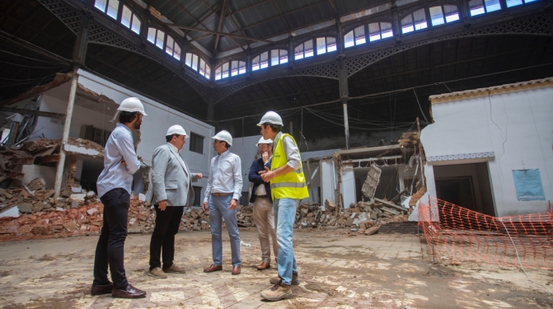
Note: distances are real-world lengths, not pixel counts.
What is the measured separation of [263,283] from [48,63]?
1573cm

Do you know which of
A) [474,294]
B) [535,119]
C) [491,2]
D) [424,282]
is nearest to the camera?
[474,294]

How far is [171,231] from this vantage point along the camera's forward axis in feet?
10.4

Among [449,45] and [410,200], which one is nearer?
[410,200]

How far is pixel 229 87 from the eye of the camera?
63.6ft

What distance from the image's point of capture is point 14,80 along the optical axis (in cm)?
1488

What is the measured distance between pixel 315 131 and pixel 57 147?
18.2 metres

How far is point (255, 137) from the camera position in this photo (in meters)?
19.0

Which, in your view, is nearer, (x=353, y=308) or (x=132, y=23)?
(x=353, y=308)

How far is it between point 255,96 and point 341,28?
7522 mm

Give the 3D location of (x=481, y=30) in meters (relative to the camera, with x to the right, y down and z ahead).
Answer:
(10.27, -6.18, 13.23)

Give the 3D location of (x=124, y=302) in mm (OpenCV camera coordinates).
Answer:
(-1180, 1148, 2047)

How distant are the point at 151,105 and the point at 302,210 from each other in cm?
994

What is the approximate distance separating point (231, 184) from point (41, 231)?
905 cm

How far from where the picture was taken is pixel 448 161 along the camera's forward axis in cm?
967

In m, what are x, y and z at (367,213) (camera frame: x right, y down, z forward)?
(4.23, 2.70, 12.22)

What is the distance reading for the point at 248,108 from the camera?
2152cm

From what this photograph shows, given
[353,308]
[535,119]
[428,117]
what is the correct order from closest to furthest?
[353,308] → [535,119] → [428,117]

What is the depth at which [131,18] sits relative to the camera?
15.0m

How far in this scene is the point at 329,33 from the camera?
55.5 ft

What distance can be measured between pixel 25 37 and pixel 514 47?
2543cm

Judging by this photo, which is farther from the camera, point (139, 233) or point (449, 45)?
point (449, 45)

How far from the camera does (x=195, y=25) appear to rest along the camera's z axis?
17.3m
